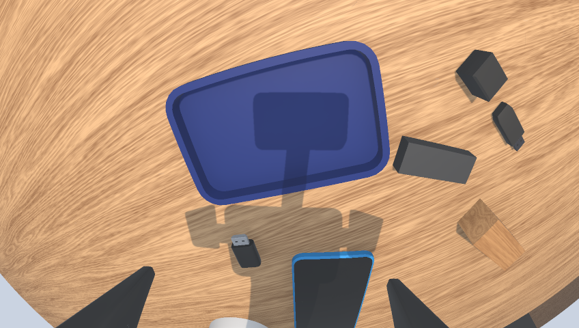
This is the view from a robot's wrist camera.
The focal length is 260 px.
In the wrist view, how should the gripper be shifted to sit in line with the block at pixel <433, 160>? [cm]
right by 11.1 centimeters, up by 1.7 centimeters
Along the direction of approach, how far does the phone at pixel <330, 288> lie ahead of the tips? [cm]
9.8 centimeters
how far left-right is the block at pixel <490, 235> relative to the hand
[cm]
right by 18.4 centimeters
